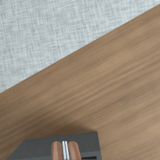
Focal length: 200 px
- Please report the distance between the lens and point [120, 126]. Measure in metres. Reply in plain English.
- From the lens, point [120, 126] is about 0.279 metres away.
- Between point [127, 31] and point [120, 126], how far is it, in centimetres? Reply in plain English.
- The direct distance between point [120, 126] and point [127, 31] works out to 12.5 centimetres.
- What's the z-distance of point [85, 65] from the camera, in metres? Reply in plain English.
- Along the camera's viewing axis, point [85, 65] is 0.276 metres out.
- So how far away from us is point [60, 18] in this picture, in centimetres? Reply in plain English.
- Point [60, 18] is at a depth of 27.4 centimetres.
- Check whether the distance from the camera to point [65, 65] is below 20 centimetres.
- no
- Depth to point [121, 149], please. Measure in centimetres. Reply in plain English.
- Looking through the camera, point [121, 149] is about 28.0 centimetres away.
